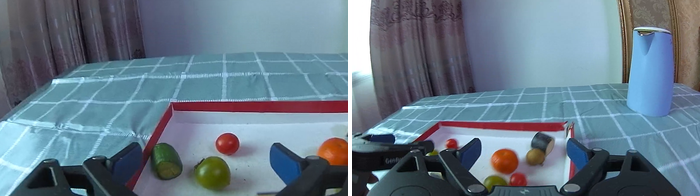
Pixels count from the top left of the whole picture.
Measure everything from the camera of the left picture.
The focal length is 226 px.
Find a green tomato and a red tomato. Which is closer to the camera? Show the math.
Green tomato: pixel (213, 173), depth ≈ 20.8 cm
Red tomato: pixel (227, 144), depth ≈ 25.8 cm
Depths: 20.8 < 25.8
Answer: green tomato
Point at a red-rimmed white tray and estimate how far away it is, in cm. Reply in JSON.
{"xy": [267, 106], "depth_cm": 31.1}
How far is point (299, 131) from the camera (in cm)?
29.2
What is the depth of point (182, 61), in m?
0.622
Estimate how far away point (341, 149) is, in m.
0.210
